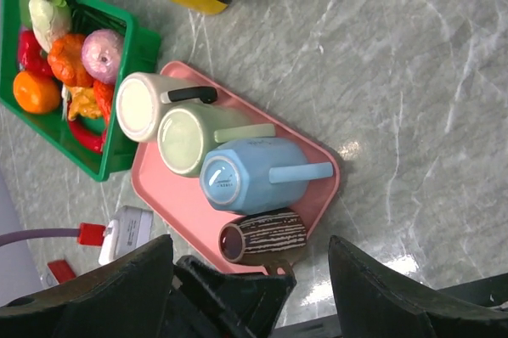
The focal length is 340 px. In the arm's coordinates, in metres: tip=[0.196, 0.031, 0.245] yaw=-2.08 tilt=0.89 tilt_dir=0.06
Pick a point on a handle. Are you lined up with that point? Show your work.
Handle: pixel (320, 170)
Spot straight below the gripper: (387, 189)
Offset right in the picture ≈ -0.052 m
Offset up in the picture ≈ 0.020 m
Picture right, in the arm's axes = (cos(yaw), sin(yaw)) = (cos(-2.08), sin(-2.08)) = (-0.487, -0.873)
Picture up, in the arm's axes = (-sin(yaw), cos(yaw)) = (0.873, -0.487)
Move = offset right × picture right + offset up × picture up = -0.052 × (-0.487, -0.873) + 0.020 × (0.873, -0.487) = (0.043, 0.036) m
Goal = tip + move = (0.196, 0.031) + (0.043, 0.036) = (0.239, 0.067) m
Length of the move = √(0.043² + 0.036²) = 0.056 m
Lined up (within 0.02 m)? 0.056 ≥ 0.02, so no
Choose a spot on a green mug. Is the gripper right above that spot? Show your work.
Green mug: pixel (192, 129)
Spot straight below the gripper: (387, 189)
Offset right in the picture ≈ -0.179 m
Offset up in the picture ≈ 0.063 m
Picture right, in the arm's axes = (cos(yaw), sin(yaw)) = (cos(-2.08), sin(-2.08)) = (-0.487, -0.873)
Picture up, in the arm's axes = (-sin(yaw), cos(yaw)) = (0.873, -0.487)
Move = offset right × picture right + offset up × picture up = -0.179 × (-0.487, -0.873) + 0.063 × (0.873, -0.487) = (0.142, 0.126) m
Goal = tip + move = (0.196, 0.031) + (0.142, 0.126) = (0.338, 0.157) m
Length of the move = √(0.142² + 0.126²) = 0.190 m
Lined up (within 0.02 m)? 0.190 ≥ 0.02, so no
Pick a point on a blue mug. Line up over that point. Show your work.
Blue mug: pixel (260, 174)
Spot straight below the gripper: (387, 189)
Offset right in the picture ≈ -0.090 m
Offset up in the picture ≈ 0.018 m
Picture right, in the arm's axes = (cos(yaw), sin(yaw)) = (cos(-2.08), sin(-2.08)) = (-0.487, -0.873)
Picture up, in the arm's axes = (-sin(yaw), cos(yaw)) = (0.873, -0.487)
Move = offset right × picture right + offset up × picture up = -0.090 × (-0.487, -0.873) + 0.018 × (0.873, -0.487) = (0.060, 0.070) m
Goal = tip + move = (0.196, 0.031) + (0.060, 0.070) = (0.256, 0.101) m
Length of the move = √(0.060² + 0.070²) = 0.092 m
Lined up already (within 0.02 m)? 0.092 ≥ 0.02, so no
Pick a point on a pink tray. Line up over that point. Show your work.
Pink tray: pixel (173, 195)
Spot straight below the gripper: (387, 189)
Offset right in the picture ≈ -0.312 m
Offset up in the picture ≈ -0.030 m
Picture right, in the arm's axes = (cos(yaw), sin(yaw)) = (cos(-2.08), sin(-2.08)) = (-0.487, -0.873)
Picture up, in the arm's axes = (-sin(yaw), cos(yaw)) = (0.873, -0.487)
Move = offset right × picture right + offset up × picture up = -0.312 × (-0.487, -0.873) + (-0.030) × (0.873, -0.487) = (0.126, 0.287) m
Goal = tip + move = (0.196, 0.031) + (0.126, 0.287) = (0.322, 0.318) m
Length of the move = √(0.126² + 0.287²) = 0.313 m
Lined up already (within 0.02 m)? 0.313 ≥ 0.02, so no
